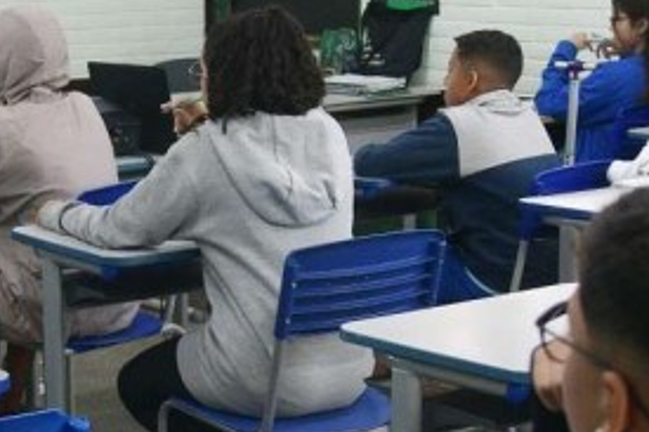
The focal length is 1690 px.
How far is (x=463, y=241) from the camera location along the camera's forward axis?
4.58 meters

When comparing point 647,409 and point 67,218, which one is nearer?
point 647,409

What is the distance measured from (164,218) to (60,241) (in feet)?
0.97

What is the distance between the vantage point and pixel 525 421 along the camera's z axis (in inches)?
133

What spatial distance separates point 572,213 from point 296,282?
107 cm

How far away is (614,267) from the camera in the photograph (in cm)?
127

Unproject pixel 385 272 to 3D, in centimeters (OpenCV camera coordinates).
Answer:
(13, 12, 357)

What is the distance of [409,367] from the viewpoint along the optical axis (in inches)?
112

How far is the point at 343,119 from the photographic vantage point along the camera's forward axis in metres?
6.51

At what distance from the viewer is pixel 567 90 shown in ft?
19.3

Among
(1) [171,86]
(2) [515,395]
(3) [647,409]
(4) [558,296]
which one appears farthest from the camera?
(1) [171,86]

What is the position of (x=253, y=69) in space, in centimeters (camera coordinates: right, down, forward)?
(-15, -31, 356)

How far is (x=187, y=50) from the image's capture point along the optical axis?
307 inches

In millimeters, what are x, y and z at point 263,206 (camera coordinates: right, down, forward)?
(-128, -20, 3541)

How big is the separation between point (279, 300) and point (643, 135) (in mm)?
2550

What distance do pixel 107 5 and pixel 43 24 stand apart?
3241mm

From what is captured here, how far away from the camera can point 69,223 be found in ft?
12.4

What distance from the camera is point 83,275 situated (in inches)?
154

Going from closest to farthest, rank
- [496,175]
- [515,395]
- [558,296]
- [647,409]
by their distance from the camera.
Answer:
[647,409] < [515,395] < [558,296] < [496,175]

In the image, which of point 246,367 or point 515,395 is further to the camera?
point 246,367

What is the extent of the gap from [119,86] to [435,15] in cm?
161

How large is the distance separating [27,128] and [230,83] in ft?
2.73
